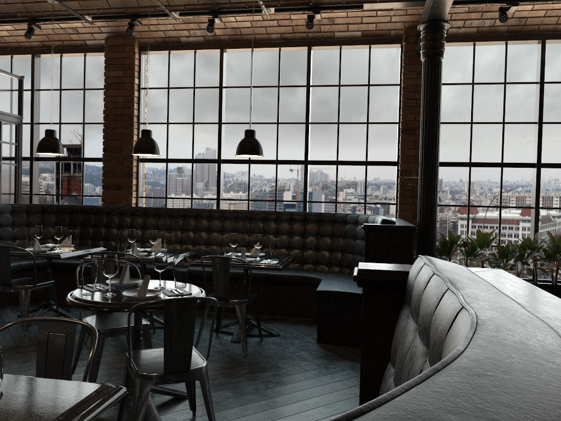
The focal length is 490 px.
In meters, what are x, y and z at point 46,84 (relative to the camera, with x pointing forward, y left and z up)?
(7.33, 3.54, 1.90)

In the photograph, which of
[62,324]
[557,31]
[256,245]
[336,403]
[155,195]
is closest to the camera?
[62,324]

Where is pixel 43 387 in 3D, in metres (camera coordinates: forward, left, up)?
(1.51, 0.74, -0.55)

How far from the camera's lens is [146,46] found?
6.96 metres

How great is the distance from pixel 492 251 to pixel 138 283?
474 cm

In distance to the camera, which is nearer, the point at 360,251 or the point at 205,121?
the point at 360,251

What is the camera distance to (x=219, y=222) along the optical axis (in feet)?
20.6

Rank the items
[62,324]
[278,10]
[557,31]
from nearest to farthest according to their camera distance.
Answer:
[62,324] → [278,10] → [557,31]

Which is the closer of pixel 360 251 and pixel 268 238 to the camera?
pixel 360 251

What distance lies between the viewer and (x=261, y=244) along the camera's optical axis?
15.8ft

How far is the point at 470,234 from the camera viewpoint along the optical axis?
6.32 m

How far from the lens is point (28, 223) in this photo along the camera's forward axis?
647 centimetres

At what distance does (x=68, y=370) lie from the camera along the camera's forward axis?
6.36 ft

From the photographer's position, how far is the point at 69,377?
6.34 feet

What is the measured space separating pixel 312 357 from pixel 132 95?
4.60 m

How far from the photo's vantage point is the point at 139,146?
4.92 metres

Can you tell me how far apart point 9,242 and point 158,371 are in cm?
478

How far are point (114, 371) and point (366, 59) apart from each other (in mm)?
4921

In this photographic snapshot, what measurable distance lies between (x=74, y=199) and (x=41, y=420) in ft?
21.4

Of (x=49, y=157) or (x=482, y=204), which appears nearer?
(x=482, y=204)

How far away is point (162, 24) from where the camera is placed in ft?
21.5

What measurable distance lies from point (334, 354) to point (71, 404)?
317 centimetres

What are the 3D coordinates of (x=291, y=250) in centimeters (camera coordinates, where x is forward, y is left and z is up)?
(608, -14, -50)
